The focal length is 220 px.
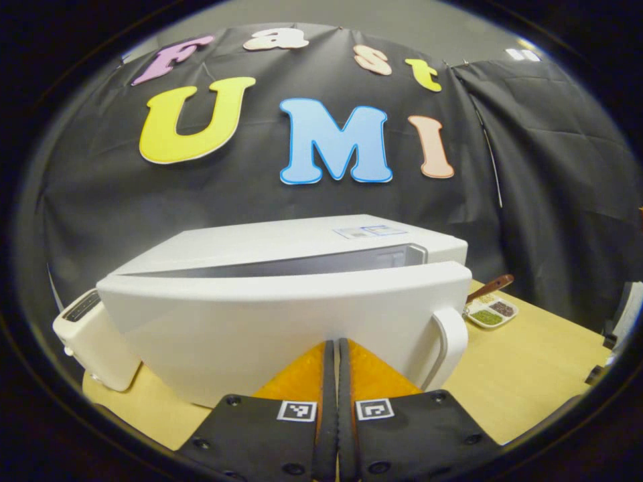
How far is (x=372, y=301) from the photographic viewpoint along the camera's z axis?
0.13 metres

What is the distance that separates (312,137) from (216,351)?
0.60 metres

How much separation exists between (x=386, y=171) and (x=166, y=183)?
649mm

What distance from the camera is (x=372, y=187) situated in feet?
2.06

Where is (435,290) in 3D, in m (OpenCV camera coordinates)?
(0.083, 0.042, 0.137)

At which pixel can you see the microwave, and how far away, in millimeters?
(307, 250), 200 millimeters

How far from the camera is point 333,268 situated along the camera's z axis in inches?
7.96

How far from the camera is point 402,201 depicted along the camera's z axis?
66.1cm

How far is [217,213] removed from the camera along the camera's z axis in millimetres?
510

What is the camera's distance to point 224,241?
26.3cm

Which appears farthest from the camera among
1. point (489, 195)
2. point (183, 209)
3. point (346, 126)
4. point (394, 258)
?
point (489, 195)

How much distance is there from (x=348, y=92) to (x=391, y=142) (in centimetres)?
25.5

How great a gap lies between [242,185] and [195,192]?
0.427 ft

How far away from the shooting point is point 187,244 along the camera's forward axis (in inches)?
10.03

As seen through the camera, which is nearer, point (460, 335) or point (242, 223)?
point (460, 335)

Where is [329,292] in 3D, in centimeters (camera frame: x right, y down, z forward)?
(0.5, 3.6, 13.0)

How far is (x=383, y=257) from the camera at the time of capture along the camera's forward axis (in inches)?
8.44

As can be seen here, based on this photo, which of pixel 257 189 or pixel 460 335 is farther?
pixel 257 189
